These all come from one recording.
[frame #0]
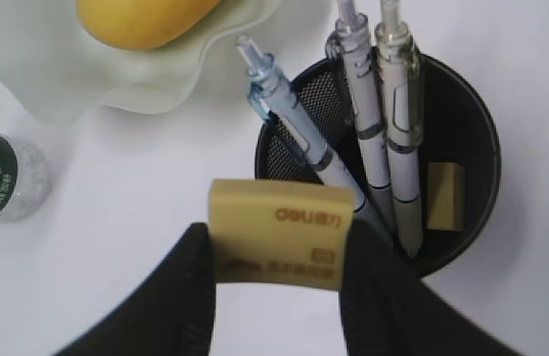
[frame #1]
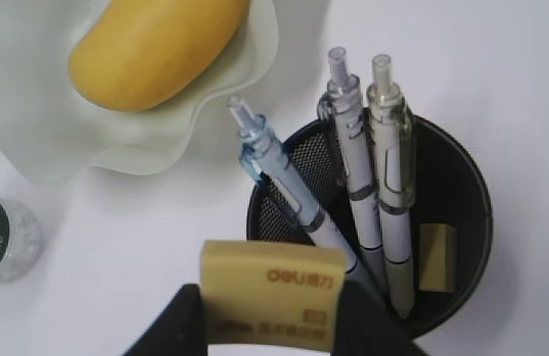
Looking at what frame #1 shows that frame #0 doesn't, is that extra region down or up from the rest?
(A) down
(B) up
B
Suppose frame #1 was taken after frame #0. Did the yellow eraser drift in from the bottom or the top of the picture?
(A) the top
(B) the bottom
A
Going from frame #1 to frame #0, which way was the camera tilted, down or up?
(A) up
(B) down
B
